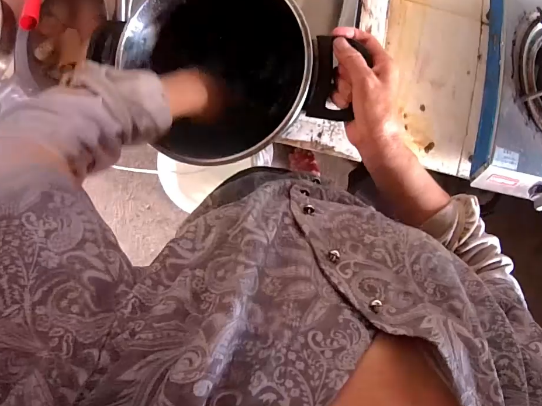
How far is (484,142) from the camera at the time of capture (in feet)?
1.722

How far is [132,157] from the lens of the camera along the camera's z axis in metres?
1.443

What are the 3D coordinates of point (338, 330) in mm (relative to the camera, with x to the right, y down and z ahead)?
(40, 75, 200)

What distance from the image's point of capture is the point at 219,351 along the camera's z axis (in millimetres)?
155

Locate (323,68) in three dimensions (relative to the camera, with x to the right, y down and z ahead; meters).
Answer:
(0.059, -0.145, 0.371)

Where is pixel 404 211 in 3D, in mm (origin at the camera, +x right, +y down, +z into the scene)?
(145, 11, 374)

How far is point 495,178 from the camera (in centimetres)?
53.2

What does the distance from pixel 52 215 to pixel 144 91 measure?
0.175 m

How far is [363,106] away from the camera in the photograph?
339 millimetres

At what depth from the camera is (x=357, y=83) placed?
0.341 m

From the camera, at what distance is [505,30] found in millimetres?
439

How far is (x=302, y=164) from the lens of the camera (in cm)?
133.0

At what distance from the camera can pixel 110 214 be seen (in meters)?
1.519
